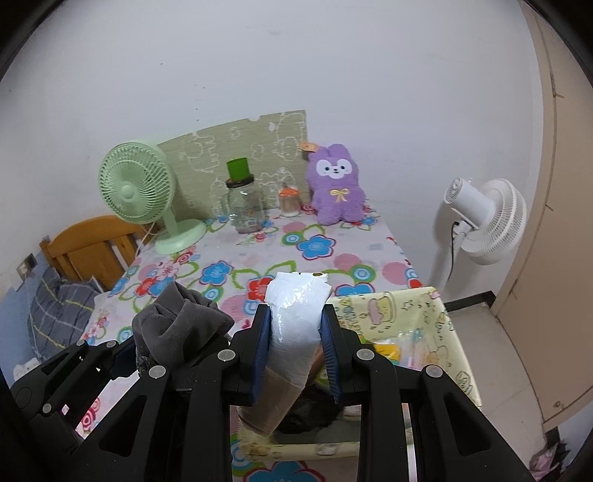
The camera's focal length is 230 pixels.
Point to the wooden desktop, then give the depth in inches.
not in the image
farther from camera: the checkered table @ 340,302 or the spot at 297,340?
not found
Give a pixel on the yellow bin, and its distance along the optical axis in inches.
450,329, 6.8 in
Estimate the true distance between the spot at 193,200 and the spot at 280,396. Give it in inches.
27.2 in
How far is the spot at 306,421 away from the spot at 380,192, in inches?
25.9 in
